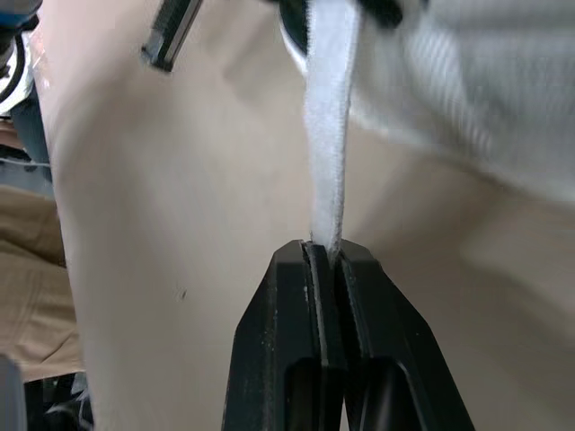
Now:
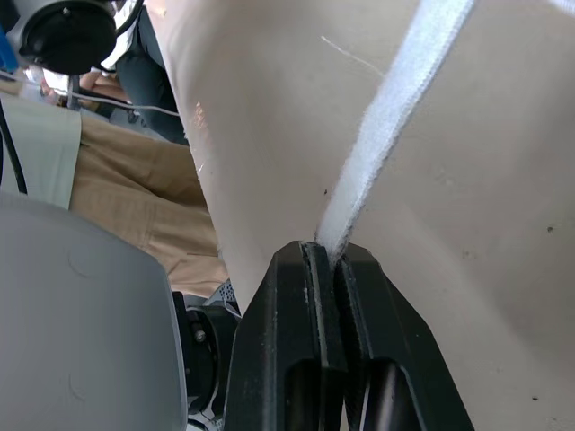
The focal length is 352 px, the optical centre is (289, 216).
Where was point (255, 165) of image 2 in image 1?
[116, 269]
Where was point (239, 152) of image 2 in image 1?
[102, 252]
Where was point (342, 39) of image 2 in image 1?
[201, 152]
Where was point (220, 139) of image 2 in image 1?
[85, 235]
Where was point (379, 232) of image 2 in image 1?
[219, 359]
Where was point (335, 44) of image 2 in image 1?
[194, 156]
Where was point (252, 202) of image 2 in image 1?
[109, 310]
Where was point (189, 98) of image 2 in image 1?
[60, 183]
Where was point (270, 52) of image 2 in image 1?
[139, 152]
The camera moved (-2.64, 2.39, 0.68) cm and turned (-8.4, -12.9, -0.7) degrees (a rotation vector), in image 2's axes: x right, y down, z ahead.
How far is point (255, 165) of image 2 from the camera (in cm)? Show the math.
In image 1: (116, 269)
Lens distortion: small
Corrected for the turn = (116, 269) rotated by (8.4, 12.9, 0.7) degrees = (207, 213)
Shift in x = 207 - 255 = -48 px
Pixels from centre = 207 - 289 = -82 px
Depth = (focal length * move right - pixels from centre * move ahead) / shift = (352 * (-2.64) - (-82) * 0.68) / (-48) = (-929.28 - (-55.76)) / (-48) = -873.52 / (-48) = 18.2 cm
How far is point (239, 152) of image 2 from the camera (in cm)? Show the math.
In image 1: (102, 252)
Lens distortion: small
Corrected for the turn = (102, 252) rotated by (8.4, 12.9, 0.7) degrees = (195, 198)
Shift in y = 198 - 152 = 46 px
Pixels from centre = 198 - 216 = -18 px
Depth = (focal length * move down - pixels from centre * move ahead) / shift = (352 * 2.39 - (-18) * 0.68) / 46 = (841.28 - (-12.24)) / 46 = 853.52 / 46 = 18.6 cm
